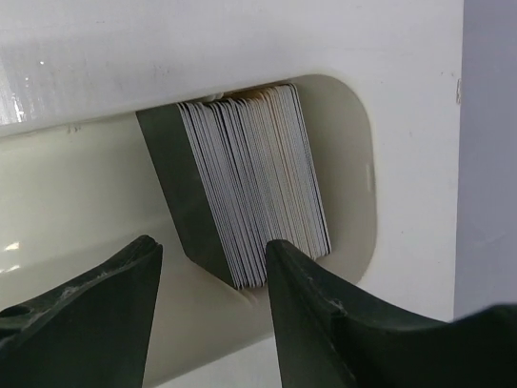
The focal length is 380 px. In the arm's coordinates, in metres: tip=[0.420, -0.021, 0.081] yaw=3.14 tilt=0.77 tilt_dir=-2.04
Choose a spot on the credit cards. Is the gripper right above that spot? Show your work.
Credit cards: pixel (249, 188)
Spot straight below the gripper: (187, 222)
Offset right in the picture: about 0.020 m
Offset up in the picture: about 0.019 m
Picture right, in the arm's axes = (cos(yaw), sin(yaw)) = (cos(3.14), sin(3.14)) = (-1.000, 0.002)
Picture up, in the arm's axes = (-sin(yaw), cos(yaw)) = (-0.002, -1.000)
Move = offset right * picture right + offset up * picture up = 0.020 * (-1.000, 0.002) + 0.019 * (-0.002, -1.000) = (-0.020, -0.019) m
Target = tip + move = (0.420, -0.021) + (-0.020, -0.019) = (0.400, -0.040) m
Length of the move = sqrt((-0.020)^2 + (-0.019)^2) = 0.028 m
Lined up (within 0.02 m)? 0.028 >= 0.02, so no
